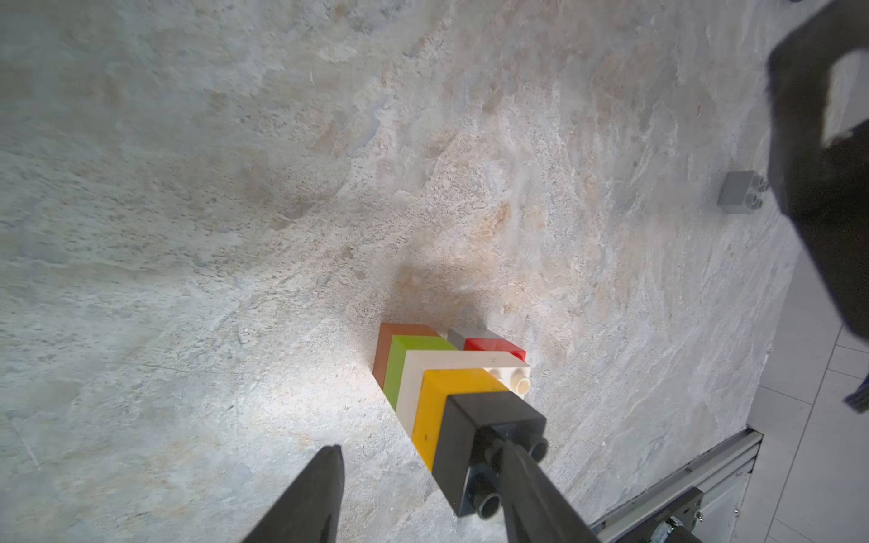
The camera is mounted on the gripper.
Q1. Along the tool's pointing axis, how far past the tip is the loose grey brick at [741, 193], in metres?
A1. Measured along the approach axis, the fingertips are short of the loose grey brick at [741, 193] by 0.226 m.

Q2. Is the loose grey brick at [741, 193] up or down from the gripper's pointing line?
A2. For pointing at the loose grey brick at [741, 193], the required vertical shift in the gripper frame is up.

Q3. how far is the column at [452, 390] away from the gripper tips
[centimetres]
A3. The distance from the fingertips to the column at [452, 390] is 2.4 cm.

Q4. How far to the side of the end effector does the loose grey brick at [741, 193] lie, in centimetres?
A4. The lateral shift required before the jaws line up with the loose grey brick at [741, 193] is 29.9 cm to the right.

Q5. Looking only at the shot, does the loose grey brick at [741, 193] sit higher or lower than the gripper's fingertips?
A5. In the shot, the loose grey brick at [741, 193] appears higher than the gripper's fingertips.

